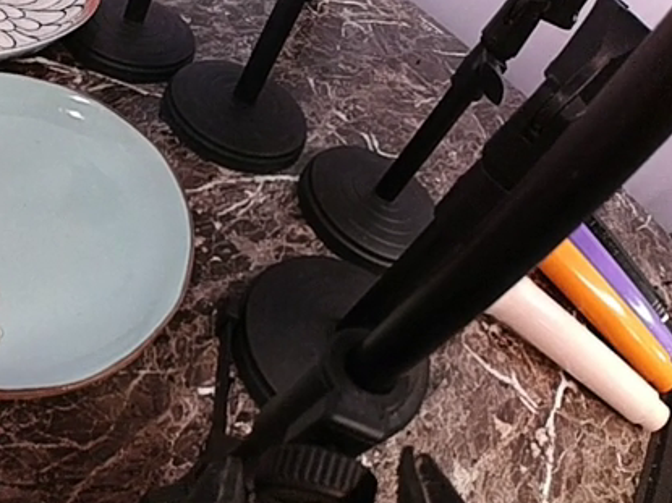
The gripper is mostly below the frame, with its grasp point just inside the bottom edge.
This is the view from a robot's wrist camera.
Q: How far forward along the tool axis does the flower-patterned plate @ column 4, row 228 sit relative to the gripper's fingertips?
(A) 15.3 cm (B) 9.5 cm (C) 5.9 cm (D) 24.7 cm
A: (A) 15.3 cm
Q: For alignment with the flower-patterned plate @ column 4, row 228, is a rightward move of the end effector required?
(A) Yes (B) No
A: (B) No
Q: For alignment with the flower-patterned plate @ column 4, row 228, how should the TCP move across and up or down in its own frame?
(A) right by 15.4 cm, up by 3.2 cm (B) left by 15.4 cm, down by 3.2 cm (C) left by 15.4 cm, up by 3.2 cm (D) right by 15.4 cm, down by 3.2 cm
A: (B) left by 15.4 cm, down by 3.2 cm
